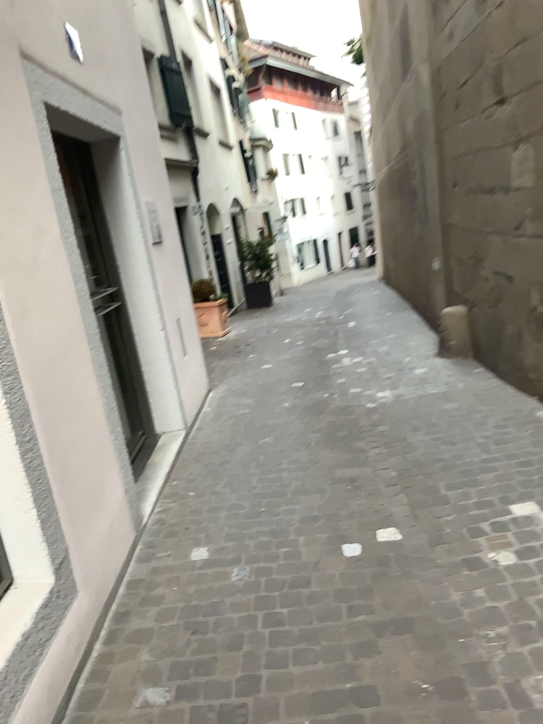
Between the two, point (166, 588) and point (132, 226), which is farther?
point (132, 226)

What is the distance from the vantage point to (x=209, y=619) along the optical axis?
2301mm

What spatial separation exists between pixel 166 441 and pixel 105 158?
1.93 m

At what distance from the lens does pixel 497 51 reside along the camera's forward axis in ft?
13.2

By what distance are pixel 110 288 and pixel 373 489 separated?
7.28 ft

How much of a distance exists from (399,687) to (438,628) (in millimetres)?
307

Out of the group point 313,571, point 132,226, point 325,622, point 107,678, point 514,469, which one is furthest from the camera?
point 132,226

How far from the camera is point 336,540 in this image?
276 centimetres

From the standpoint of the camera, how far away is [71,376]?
2.44 metres

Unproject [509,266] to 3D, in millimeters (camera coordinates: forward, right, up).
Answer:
(4273, 1672, 665)

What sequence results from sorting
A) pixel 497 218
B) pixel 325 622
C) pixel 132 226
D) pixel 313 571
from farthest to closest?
1. pixel 497 218
2. pixel 132 226
3. pixel 313 571
4. pixel 325 622

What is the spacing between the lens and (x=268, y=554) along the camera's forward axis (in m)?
2.70

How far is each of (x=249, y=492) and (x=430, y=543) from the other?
111 cm

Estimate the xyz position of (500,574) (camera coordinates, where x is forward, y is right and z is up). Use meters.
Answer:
(2.33, 0.88, -0.83)

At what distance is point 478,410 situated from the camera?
4.08 meters

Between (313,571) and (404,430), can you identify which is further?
(404,430)

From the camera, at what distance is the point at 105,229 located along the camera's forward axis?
409 cm

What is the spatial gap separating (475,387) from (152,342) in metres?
2.42

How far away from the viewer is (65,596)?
2088 mm

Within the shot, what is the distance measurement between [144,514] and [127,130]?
2.59m

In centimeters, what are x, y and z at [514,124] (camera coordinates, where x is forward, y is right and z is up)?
(391, 156, 152)

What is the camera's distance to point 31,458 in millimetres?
2018

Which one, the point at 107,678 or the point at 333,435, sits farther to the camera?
the point at 333,435
